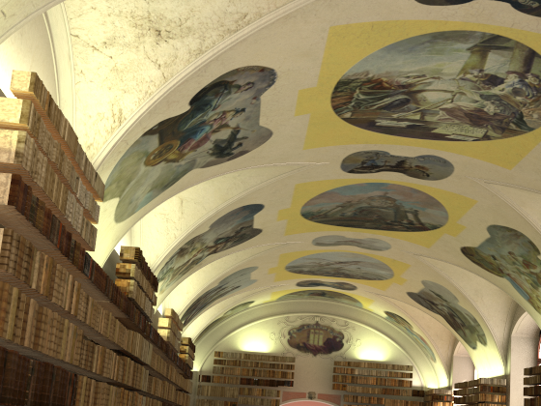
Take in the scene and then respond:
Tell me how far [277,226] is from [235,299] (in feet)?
37.5

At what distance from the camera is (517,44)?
12.4 metres

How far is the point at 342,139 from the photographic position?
16.7 m

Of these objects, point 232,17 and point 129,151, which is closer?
point 232,17

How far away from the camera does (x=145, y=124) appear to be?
1223 cm

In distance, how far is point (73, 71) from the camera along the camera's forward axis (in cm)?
1153

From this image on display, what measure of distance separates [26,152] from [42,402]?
2844 millimetres

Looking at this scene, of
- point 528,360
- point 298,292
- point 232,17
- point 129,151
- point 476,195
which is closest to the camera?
point 232,17

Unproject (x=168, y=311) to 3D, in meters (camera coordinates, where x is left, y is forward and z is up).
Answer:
(2.72, 23.22, -2.93)

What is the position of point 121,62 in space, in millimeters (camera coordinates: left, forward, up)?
(1926, 11487, 1820)

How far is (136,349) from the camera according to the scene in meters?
16.4

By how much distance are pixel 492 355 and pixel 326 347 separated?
10.1 metres

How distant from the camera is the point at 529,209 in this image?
61.3 feet

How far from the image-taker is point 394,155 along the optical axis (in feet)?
58.2

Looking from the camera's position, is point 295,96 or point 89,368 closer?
point 89,368

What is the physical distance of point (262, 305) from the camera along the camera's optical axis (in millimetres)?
37106

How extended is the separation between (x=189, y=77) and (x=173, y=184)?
13.2ft

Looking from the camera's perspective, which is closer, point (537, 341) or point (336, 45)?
point (336, 45)

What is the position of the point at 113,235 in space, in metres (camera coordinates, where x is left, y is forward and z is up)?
(2.65, 14.81, -0.56)

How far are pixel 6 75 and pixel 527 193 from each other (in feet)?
39.7

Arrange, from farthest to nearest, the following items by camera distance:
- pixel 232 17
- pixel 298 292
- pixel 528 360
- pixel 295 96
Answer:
1. pixel 298 292
2. pixel 528 360
3. pixel 295 96
4. pixel 232 17

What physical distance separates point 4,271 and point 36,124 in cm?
143

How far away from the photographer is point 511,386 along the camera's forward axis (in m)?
26.8
